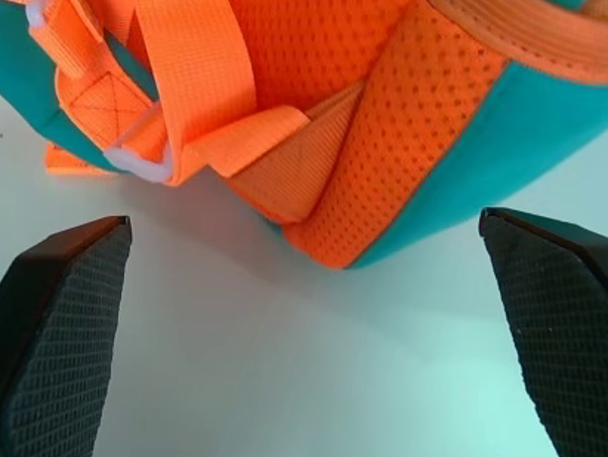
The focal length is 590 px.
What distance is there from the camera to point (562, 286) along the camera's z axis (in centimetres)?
8.1

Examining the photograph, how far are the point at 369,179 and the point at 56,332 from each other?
7.6 cm

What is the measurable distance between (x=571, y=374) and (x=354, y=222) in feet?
0.219

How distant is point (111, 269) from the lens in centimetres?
9.3

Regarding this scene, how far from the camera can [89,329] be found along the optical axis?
80mm

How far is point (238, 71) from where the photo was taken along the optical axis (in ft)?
0.417

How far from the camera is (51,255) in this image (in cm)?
7.6

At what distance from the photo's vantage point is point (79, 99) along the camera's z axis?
0.136m

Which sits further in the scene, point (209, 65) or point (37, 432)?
point (209, 65)

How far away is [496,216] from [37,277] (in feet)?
0.237

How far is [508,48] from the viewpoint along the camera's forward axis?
0.096 m

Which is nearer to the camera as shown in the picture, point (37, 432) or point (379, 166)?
point (37, 432)

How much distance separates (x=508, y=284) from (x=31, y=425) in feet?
0.238

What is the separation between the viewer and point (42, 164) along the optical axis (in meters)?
0.193

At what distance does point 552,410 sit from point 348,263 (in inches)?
2.83

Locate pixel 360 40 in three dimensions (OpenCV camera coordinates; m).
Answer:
(0.011, -0.036, 0.110)

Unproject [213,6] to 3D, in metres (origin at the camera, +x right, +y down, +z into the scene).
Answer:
(-0.020, -0.049, 0.125)

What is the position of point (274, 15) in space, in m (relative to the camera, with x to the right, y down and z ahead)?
(-0.006, -0.046, 0.122)

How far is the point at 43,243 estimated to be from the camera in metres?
0.083

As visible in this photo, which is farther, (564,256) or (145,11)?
(145,11)

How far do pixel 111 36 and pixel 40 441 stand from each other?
0.095m
